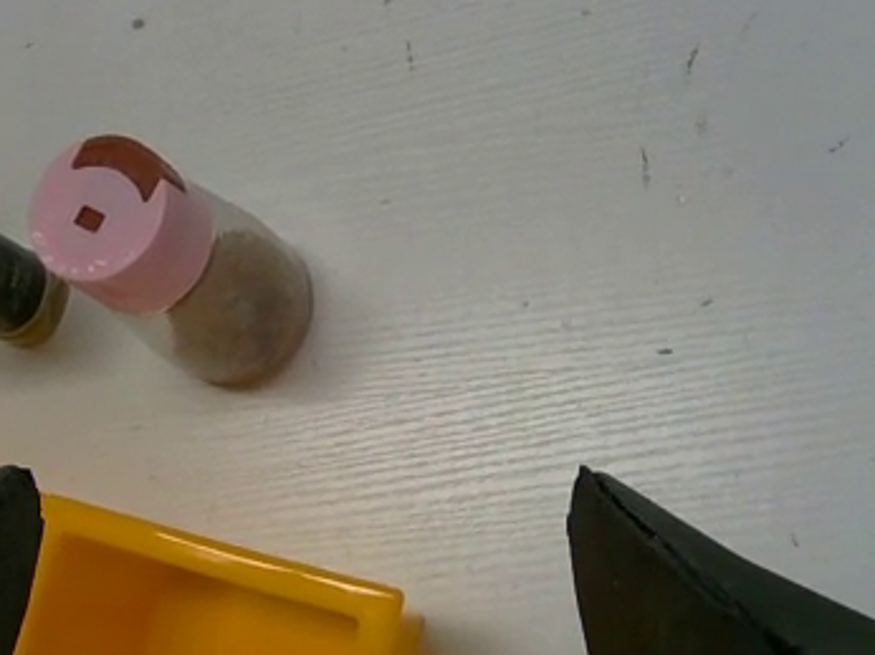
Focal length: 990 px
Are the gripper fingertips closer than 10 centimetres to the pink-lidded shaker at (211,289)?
No.
